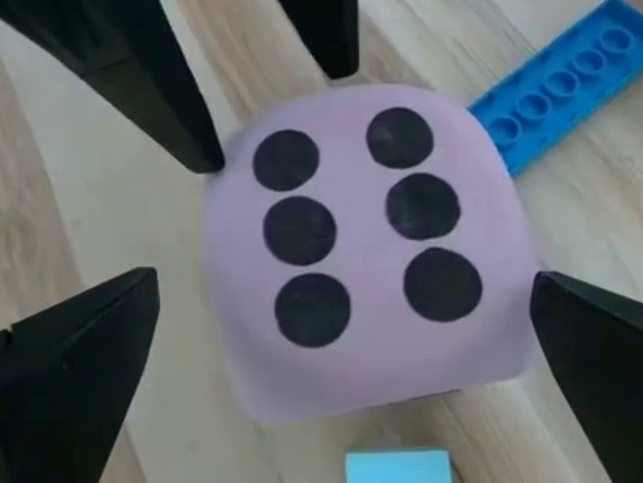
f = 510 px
- the pink die @ (370, 256) forward separation from the gripper tips along the gripper's pointing direction: 0.009 metres.
- the small pale blue block @ (395, 460) forward separation from the gripper tips along the gripper's pointing direction: 0.024 metres.
- lateral correction for the small pale blue block @ (395, 460): Right.
- the pink die @ (370, 256) lateral displacement relative to the gripper: Right 0.005 metres.
